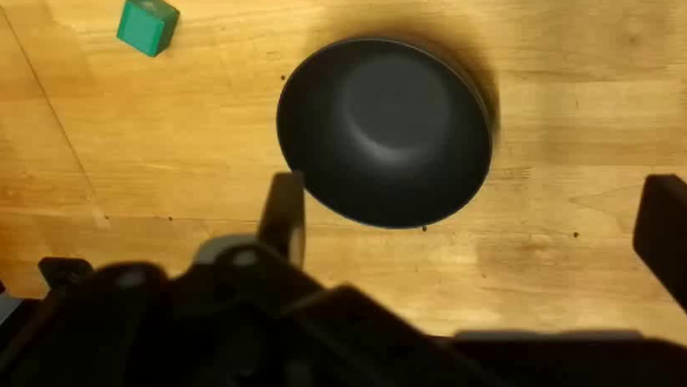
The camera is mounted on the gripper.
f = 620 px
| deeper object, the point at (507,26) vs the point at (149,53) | point at (149,53) |
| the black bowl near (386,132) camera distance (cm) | 53.6 |
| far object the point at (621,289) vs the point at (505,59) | point at (621,289) |
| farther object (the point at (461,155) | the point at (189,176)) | point at (189,176) |
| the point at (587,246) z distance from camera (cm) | 54.6 |
